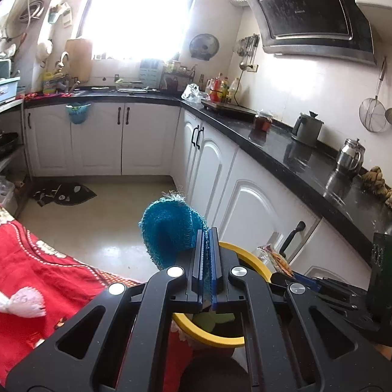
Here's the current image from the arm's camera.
Comparing how far point column 320, row 309 and the yellow-rimmed black bin near column 248, row 253 are from the camera, the farther is the yellow-rimmed black bin near column 248, row 253.
Comparing how far point column 111, row 147 and the blue knitted cloth near column 171, row 232 are from the camera, the farther is point column 111, row 147.
Comparing how far point column 294, row 196 and point column 117, row 153 are from the camera, the farther is point column 117, row 153.
The estimated depth of point column 176, row 166 from the camera is 55 in.
The estimated depth of point column 184, row 185 from the camera is 49 in.
